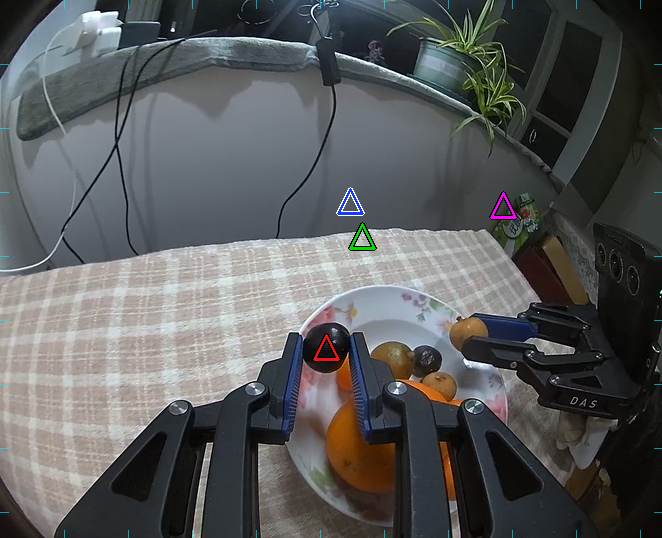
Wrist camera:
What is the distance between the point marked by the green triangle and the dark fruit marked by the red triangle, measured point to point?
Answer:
0.206 m
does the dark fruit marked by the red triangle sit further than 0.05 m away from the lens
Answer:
yes
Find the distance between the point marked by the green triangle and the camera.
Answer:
0.297 m
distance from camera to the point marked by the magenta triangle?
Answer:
0.642 m
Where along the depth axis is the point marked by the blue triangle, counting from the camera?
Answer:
0.453 m
